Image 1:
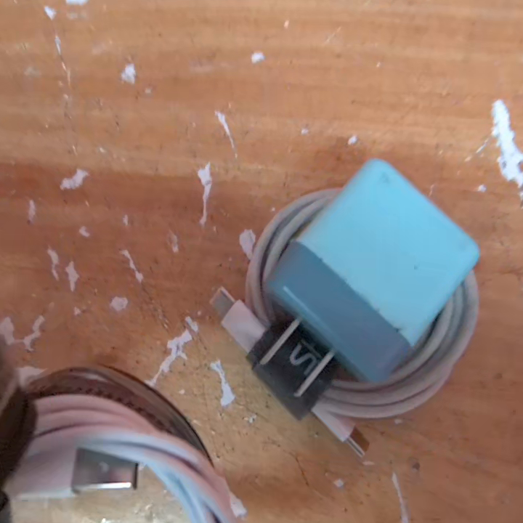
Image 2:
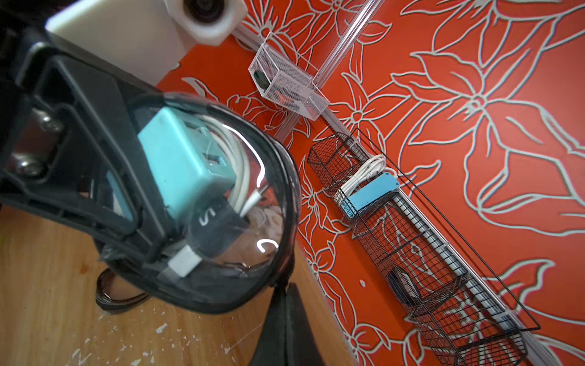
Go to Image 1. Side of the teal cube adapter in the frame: right.
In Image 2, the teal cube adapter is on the left.
